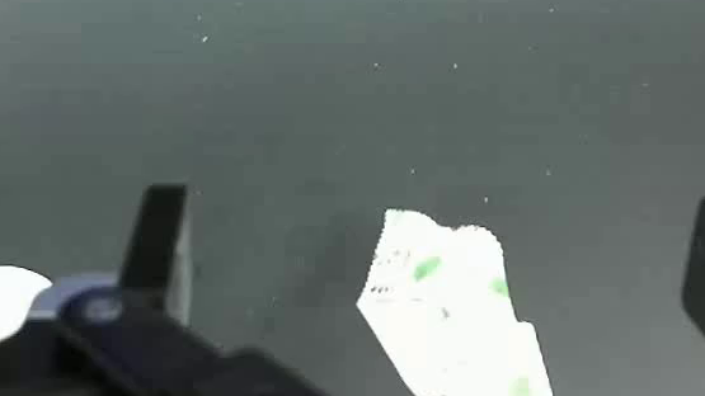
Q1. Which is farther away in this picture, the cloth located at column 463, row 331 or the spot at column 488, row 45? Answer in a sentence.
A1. I think the spot at column 488, row 45.

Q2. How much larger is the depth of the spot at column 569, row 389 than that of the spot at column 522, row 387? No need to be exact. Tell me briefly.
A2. Close to 30 centimetres.

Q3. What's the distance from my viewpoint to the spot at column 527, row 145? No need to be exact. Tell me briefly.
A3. Somewhere near 62 centimetres.

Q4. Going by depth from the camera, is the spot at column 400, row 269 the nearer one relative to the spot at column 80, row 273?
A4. Yes.

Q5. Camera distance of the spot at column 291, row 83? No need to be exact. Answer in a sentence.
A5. I'd estimate 56 centimetres.

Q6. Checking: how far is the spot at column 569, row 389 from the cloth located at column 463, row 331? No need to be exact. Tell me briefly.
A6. Somewhere around 31 centimetres.

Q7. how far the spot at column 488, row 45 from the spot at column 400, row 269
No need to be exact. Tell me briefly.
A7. Straight line: 18 centimetres.

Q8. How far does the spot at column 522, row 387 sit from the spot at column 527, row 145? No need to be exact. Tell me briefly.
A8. approx 25 centimetres

